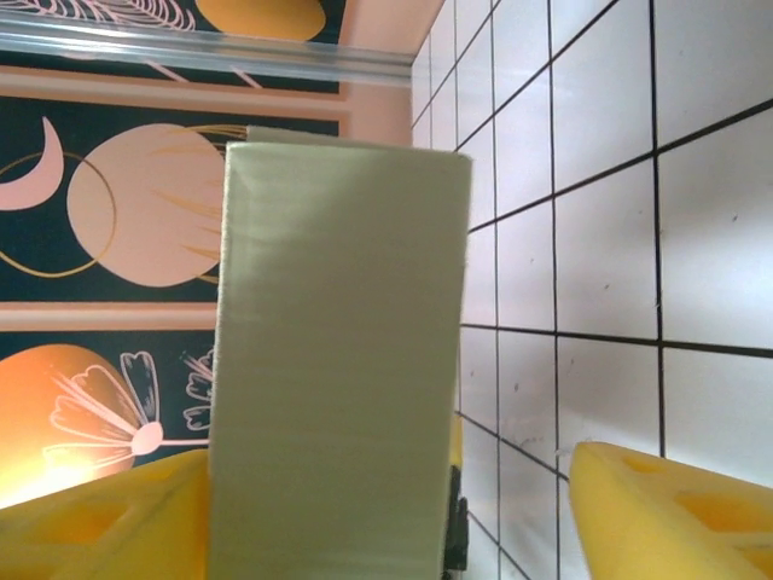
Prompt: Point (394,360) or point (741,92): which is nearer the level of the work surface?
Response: Point (741,92).

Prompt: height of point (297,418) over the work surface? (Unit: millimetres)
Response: 188 mm.

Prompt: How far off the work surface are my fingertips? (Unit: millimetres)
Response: 169 mm.

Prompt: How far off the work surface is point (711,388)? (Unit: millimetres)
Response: 0 mm.

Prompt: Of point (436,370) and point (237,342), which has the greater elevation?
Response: Point (237,342).

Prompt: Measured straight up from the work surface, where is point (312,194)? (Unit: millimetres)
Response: 186 mm.

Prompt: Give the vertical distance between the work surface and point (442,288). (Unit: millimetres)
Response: 166 mm.

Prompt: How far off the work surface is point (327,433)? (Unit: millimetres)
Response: 183 mm.

